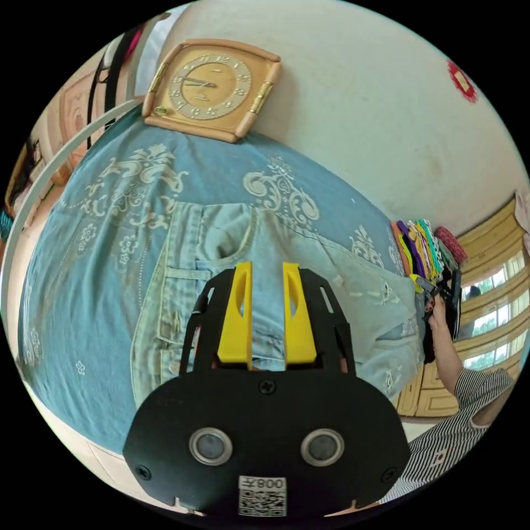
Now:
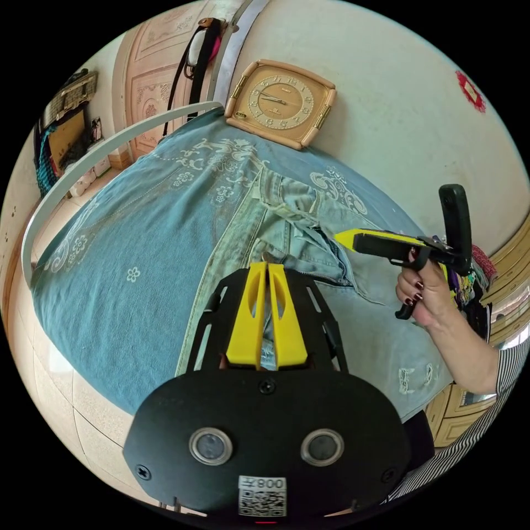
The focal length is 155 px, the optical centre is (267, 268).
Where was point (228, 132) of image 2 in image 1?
[144, 138]
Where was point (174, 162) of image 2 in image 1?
[78, 210]
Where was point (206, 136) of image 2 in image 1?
[116, 152]
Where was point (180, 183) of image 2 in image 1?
[84, 244]
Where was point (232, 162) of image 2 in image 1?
[139, 188]
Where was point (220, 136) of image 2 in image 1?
[133, 146]
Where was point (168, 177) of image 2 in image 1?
[74, 238]
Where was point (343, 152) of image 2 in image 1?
[291, 135]
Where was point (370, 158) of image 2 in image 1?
[325, 142]
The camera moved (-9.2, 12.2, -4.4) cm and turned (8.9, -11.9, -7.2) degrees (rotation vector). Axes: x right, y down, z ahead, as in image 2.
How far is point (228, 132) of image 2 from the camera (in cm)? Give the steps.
Match in image 1: (144, 138)
Lens distortion: too large to triangulate
Depth by eye ≈ 40.0 cm
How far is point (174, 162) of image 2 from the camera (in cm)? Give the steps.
Match in image 1: (78, 210)
Lens distortion: too large to triangulate
Depth by eye ≈ 27.3 cm
